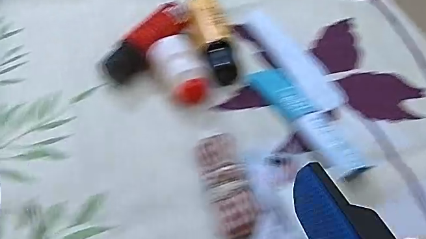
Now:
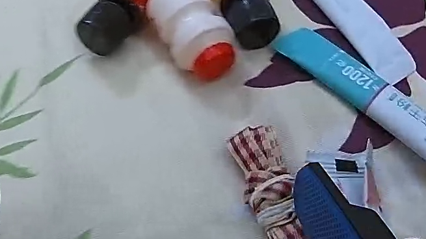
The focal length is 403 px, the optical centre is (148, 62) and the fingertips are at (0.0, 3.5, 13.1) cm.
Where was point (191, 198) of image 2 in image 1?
[169, 177]
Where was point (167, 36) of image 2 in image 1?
[161, 73]
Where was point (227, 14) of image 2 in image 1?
[208, 59]
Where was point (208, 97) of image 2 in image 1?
[188, 114]
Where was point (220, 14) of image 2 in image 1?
[200, 59]
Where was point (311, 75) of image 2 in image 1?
[266, 103]
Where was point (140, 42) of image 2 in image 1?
[145, 76]
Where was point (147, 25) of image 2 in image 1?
[149, 65]
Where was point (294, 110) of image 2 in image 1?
[245, 125]
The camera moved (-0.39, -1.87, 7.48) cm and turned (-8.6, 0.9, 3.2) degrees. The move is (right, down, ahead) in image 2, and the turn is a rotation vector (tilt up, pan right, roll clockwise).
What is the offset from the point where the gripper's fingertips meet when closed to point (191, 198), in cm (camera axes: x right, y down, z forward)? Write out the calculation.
Match in image 1: (169, 177)
Lens distortion: small
With the camera's turn undone = (169, 177) rotated by (8.6, -0.9, -3.2) degrees = (167, 113)
Parallax in y = 113 - 198 = -85 px
Pixels from centre = 113 - 62 = 51 px
Depth = (focal length × move down - pixels from centre × move ahead) / parallax = (403 × (-1.87) - 51 × 7.48) / (-85) = (-753.61 - 381.48) / (-85) = -1135.09 / (-85) = 13.4 cm
Right of the camera ≈ 1.5 cm
Down from the camera ≈ 4.7 cm
From the fingertips = (right, down, depth) - fingertips = (1.5, 4.7, 13.4) - (0.0, 3.5, 13.1) = (1.5, 1.2, 0.3) cm
Between the fingers? maybe
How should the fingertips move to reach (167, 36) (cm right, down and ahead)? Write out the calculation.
Match in image 1: (161, 73)
Lens distortion: small
With the camera's turn undone = (161, 73) rotated by (8.6, -0.9, -3.2) degrees = (154, 12)
Parallax in y = 12 - 36 = -24 px
Pixels from centre = 12 - 62 = -50 px
Depth = (focal length × move down - pixels from centre × move ahead) / parallax = (403 × (-1.87) - (-50) × 7.48) / (-24) = (-753.61 - (-374)) / (-24) = -379.61 / (-24) = 15.8 cm
Right of the camera = (x - centre x) × depth / focal length = (167 - 148) × 15.8 / 403 = 0.7 cm
Down from the camera = (y - centre y) × depth / focal length = (36 - 62) × 15.8 / 403 = -1.0 cm
From the fingertips = (right, down, depth) - fingertips = (0.7, -1.0, 15.8) - (0.0, 3.5, 13.1) = (0.7, -4.5, 2.7) cm
Between the fingers? no
